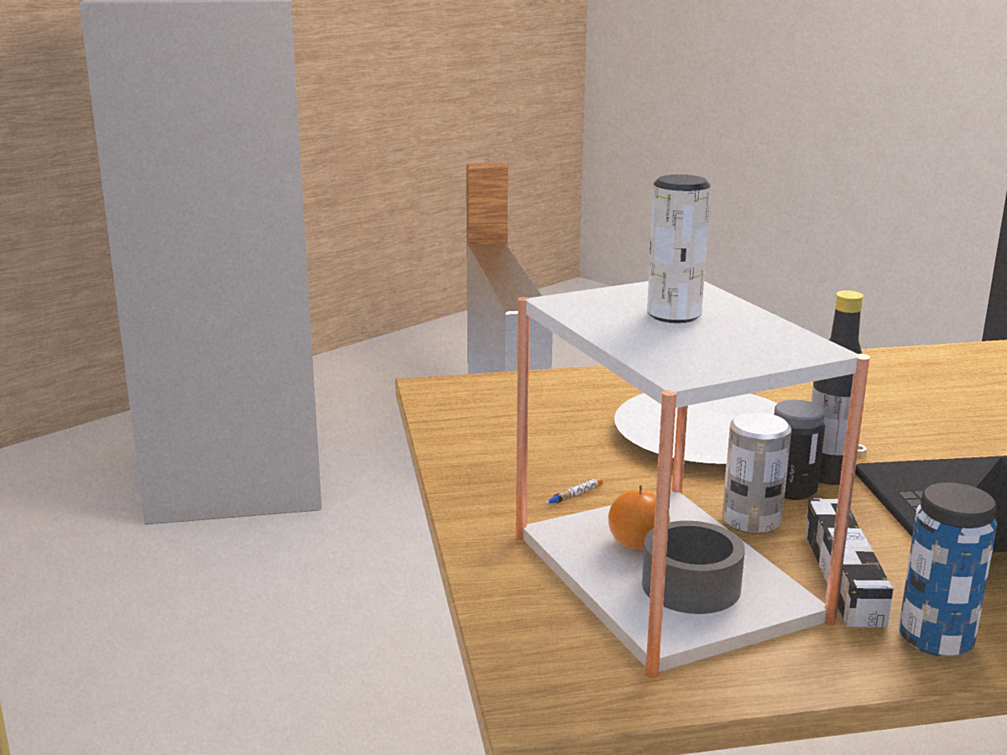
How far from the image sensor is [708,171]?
423.2 cm

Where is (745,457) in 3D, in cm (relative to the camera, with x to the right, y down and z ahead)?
(26.2, 8.7, 126.6)

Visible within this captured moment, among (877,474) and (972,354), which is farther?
(972,354)

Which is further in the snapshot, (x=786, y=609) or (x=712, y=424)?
(x=712, y=424)

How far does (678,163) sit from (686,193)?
10.981 ft

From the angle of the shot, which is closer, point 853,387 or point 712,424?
point 853,387

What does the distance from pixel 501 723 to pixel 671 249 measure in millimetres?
453

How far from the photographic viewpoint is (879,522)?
1.325 m

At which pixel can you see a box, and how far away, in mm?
(858, 567), 1147 mm

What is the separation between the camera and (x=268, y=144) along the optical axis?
2594mm

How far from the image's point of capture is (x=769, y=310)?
165.19 inches

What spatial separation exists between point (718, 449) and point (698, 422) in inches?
3.34

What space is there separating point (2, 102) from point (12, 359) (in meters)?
0.696

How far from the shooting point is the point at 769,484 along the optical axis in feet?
4.174

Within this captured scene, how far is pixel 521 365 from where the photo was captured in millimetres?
1207

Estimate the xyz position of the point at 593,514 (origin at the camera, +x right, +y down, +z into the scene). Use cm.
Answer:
(10.1, 15.3, 130.8)

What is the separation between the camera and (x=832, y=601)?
1.124 meters

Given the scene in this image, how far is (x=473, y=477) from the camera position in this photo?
1.424 metres
